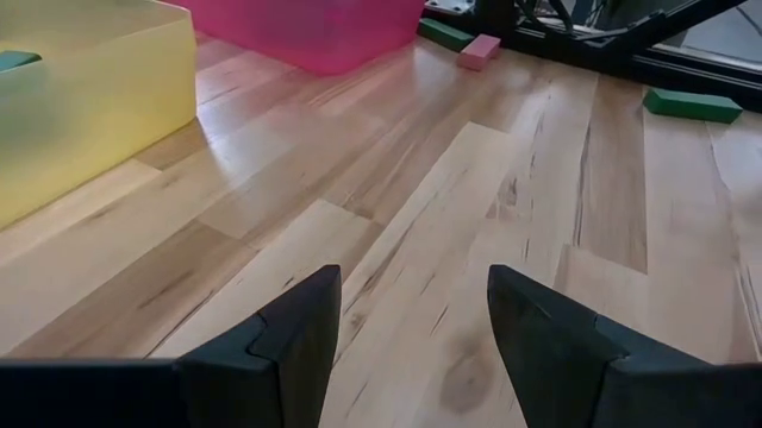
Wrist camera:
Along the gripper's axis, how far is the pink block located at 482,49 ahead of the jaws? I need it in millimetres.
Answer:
That'd be 339 mm.
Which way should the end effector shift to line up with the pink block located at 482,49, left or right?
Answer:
I'd say right.
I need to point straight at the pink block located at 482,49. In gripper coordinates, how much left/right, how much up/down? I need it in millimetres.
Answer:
Go 91 mm right and 84 mm up.
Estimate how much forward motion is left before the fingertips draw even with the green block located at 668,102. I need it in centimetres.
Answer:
Estimated 27 cm.
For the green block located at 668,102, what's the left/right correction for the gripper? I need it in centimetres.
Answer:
Estimate: 25 cm right.
